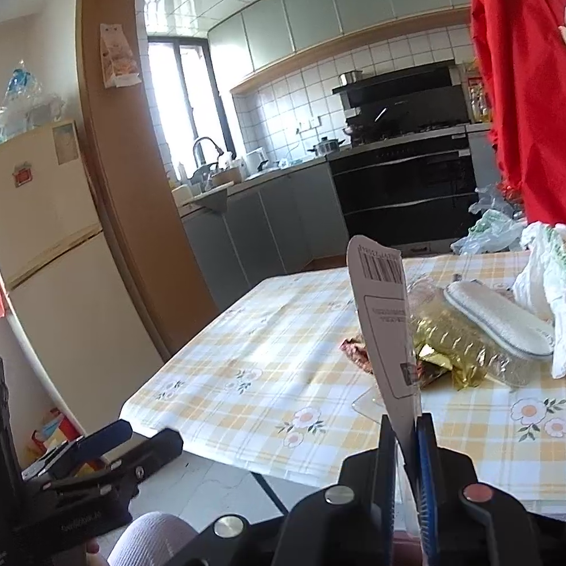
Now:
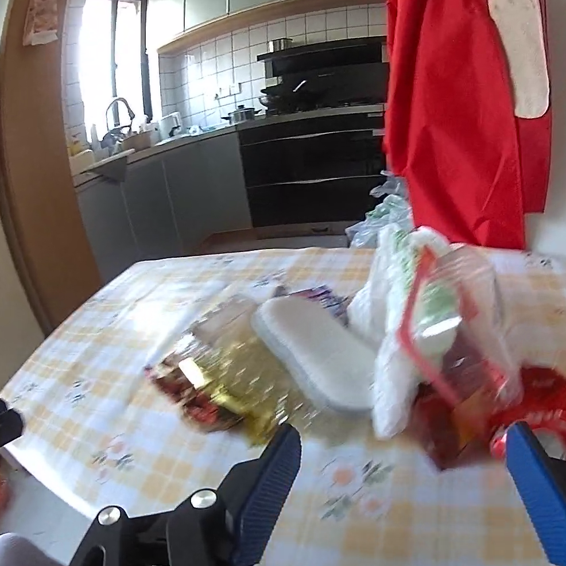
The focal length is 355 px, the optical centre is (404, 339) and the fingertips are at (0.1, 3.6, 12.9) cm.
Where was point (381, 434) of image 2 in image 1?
[558, 371]
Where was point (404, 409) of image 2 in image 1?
out of view
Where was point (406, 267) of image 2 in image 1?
[559, 251]
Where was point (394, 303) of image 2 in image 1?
[553, 279]
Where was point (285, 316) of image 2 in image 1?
[471, 292]
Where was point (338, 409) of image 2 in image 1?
[528, 354]
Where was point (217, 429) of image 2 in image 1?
[415, 388]
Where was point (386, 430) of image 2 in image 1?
[563, 367]
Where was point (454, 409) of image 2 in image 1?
out of view
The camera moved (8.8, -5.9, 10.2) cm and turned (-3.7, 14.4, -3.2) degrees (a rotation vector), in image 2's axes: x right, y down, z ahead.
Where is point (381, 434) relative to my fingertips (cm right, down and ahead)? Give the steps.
In image 1: (558, 371)
Lens distortion: small
With the camera's turn undone = (558, 371) rotated by (3.7, -14.4, 3.2) degrees = (459, 352)
Disparity in y = 352 - 434 = -82 px
Pixels from centre = 352 - 339 = 13 px
Depth = (focal length * move down - pixels from centre * move ahead) / disparity = (355 * (-5.9) - 13 * 10.2) / (-82) = (-2094.5 - 132.6) / (-82) = -2227.1 / (-82) = 27.2 cm
Right of the camera ~ -1.8 cm
Down from the camera ~ 7.4 cm
Offset = (right, down, depth) - fingertips = (-1.8, 7.4, 27.2) - (0.1, 3.6, 12.9) = (-1.9, 3.8, 14.3) cm
Between the fingers? no
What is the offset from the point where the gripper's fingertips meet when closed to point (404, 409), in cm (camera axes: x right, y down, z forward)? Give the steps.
In image 1: out of view, so can't triangulate
Depth ~ 25.8 cm
Right of the camera = (x - centre x) * depth / focal length = (404 - 404) * 25.8 / 355 = 0.0 cm
Down from the camera = (y - centre y) * depth / focal length = (409 - 339) * 25.8 / 355 = 5.1 cm
Offset = (right, down, depth) - fingertips = (0.0, 5.1, 25.8) - (0.1, 3.6, 12.9) = (-0.1, 1.5, 12.9) cm
Between the fingers? no
